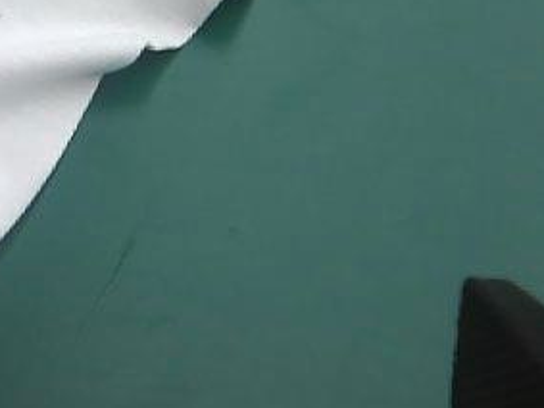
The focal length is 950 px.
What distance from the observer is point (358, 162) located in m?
0.343

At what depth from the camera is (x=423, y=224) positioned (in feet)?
1.100

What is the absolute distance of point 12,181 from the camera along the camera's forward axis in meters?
0.323

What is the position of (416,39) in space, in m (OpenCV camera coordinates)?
(0.056, -0.063, 0.367)

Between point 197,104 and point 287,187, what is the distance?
4.6 centimetres

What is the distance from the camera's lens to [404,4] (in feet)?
1.227

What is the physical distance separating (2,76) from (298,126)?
0.108 m

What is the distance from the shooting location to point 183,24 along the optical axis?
35.4 centimetres

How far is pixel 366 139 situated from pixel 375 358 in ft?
0.260

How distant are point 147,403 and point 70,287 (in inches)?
1.78

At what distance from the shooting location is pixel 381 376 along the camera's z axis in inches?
12.30

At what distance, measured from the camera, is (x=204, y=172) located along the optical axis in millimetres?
336

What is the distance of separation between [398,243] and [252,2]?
111 millimetres

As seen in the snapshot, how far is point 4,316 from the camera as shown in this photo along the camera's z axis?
0.308m

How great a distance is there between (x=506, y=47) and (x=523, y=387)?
0.933 ft

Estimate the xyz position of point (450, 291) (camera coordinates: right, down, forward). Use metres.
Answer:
(0.059, 0.028, 0.326)

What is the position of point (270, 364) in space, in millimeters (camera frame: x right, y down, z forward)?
(-1, 50, 310)

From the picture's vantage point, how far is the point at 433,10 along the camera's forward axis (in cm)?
37.4
